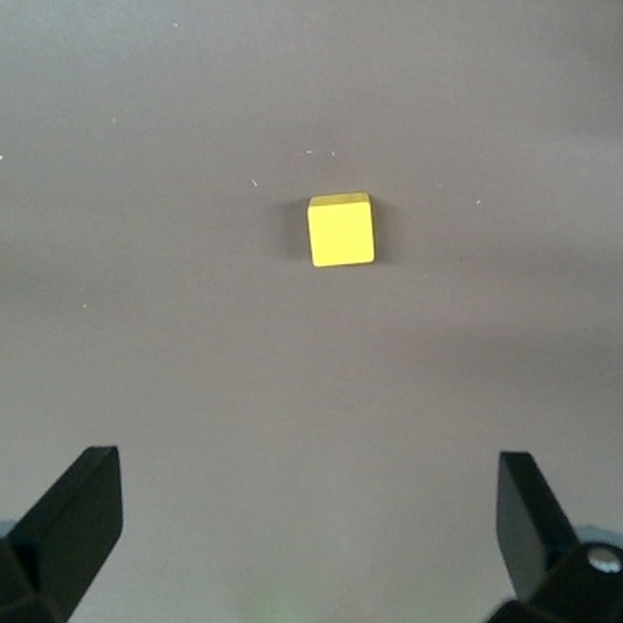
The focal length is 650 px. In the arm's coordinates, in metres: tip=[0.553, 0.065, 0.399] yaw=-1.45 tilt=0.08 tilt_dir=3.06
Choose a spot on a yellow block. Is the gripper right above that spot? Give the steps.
Yellow block: at (341, 218)
Where the gripper would land: (347, 222)
Gap right in the picture ≈ -0.005 m
Gap up in the picture ≈ 0.003 m
Picture right, in the arm's axes = (cos(yaw), sin(yaw)) = (cos(-1.45), sin(-1.45)) = (0.121, -0.993)
Picture up, in the arm's axes = (-sin(yaw), cos(yaw)) = (0.993, 0.121)
Move = gap right · picture right + gap up · picture up = -0.005 · (0.121, -0.993) + 0.003 · (0.993, 0.121) = (0.002, 0.005) m
New position = tip + move = (0.553, 0.065) + (0.002, 0.005) = (0.555, 0.070) m
Length of the move = √(0.002² + 0.005²) = 0.005 m
Lined up (within 0.02 m)? 0.005 < 0.02, so yes
